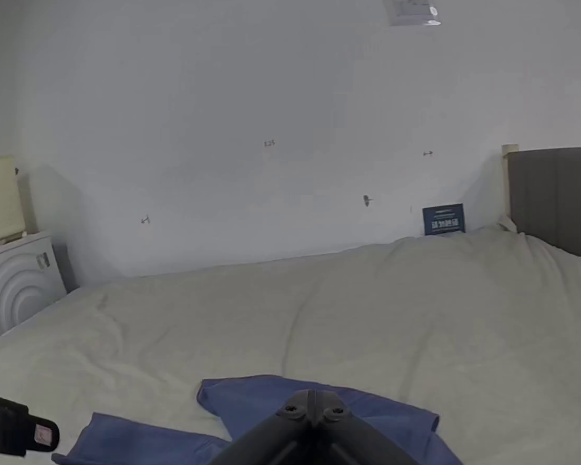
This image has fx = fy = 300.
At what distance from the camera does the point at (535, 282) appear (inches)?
~19.1 inches
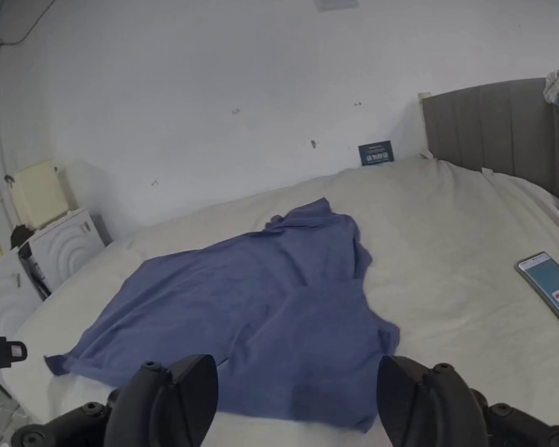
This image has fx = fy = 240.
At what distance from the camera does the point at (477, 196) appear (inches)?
~16.6 inches
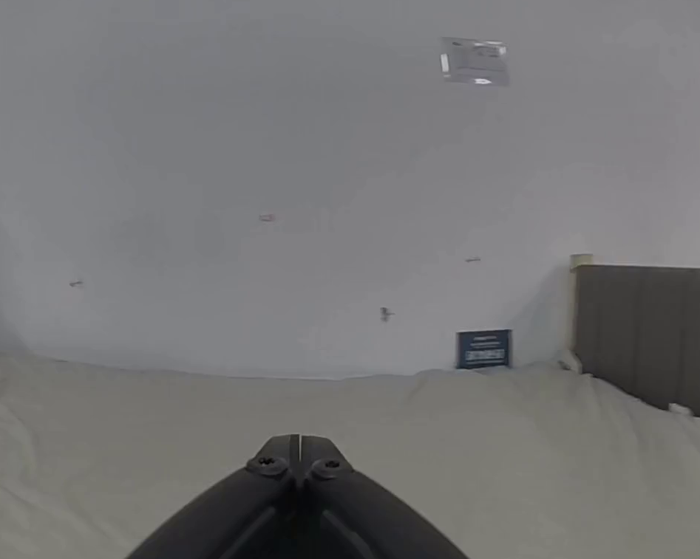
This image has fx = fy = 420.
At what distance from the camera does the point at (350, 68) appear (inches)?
~46.1 inches
